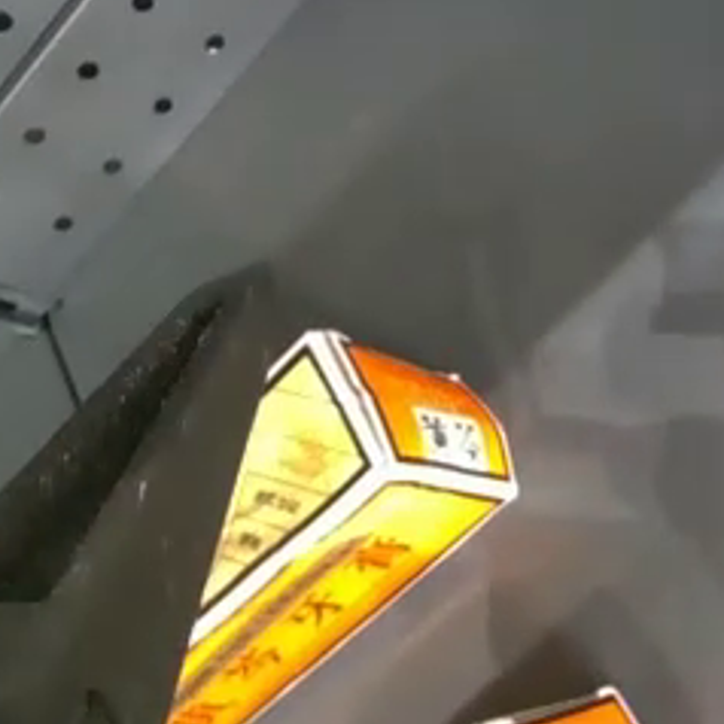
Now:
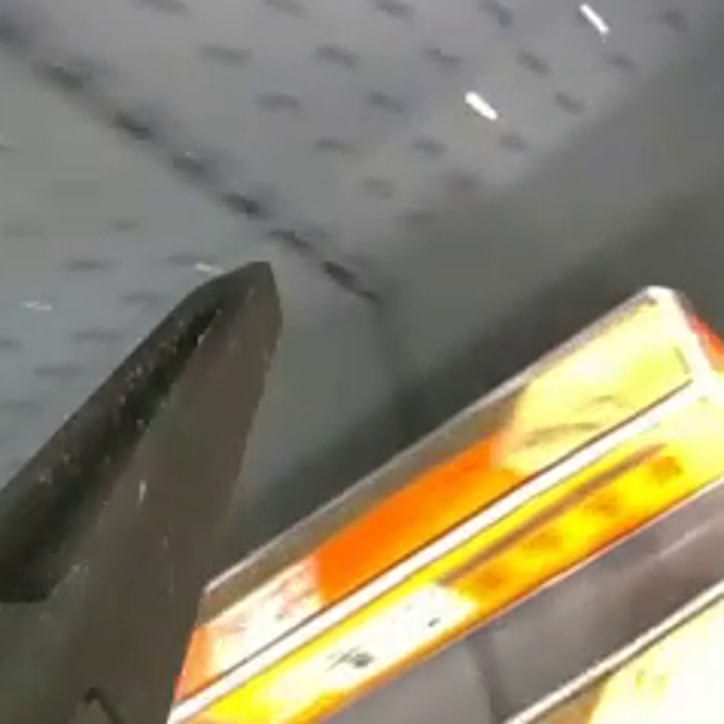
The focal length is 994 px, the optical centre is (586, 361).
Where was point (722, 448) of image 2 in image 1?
[441, 517]
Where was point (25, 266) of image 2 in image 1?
out of view
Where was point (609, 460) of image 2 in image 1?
[297, 569]
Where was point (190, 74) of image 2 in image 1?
out of view
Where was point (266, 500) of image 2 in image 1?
out of view
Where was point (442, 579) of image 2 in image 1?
out of view
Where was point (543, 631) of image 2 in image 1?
out of view
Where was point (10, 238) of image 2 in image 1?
out of view
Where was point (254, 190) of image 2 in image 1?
out of view
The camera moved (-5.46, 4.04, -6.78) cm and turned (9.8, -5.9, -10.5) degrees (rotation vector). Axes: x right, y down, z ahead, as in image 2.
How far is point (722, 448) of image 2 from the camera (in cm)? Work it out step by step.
Same point in image 1: (441, 517)
Lens distortion: small
Corrected for the turn = (441, 517) rotated by (-9.8, 5.9, 10.5) degrees = (498, 673)
Shift in y = 673 − 448 = 225 px
Pixels from centre = 673 − 361 = 312 px
Depth = (focal length × move down − pixels from centre × move ahead) ÷ shift = (994 × 4.04 − 312 × (-6.78)) ÷ 225 = (4015.76 − (-2115.36)) ÷ 225 = 6131.12 ÷ 225 = 27.2 cm
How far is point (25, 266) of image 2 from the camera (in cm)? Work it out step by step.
Same point in image 1: out of view, so can't triangulate
Depth ≈ 33.7 cm
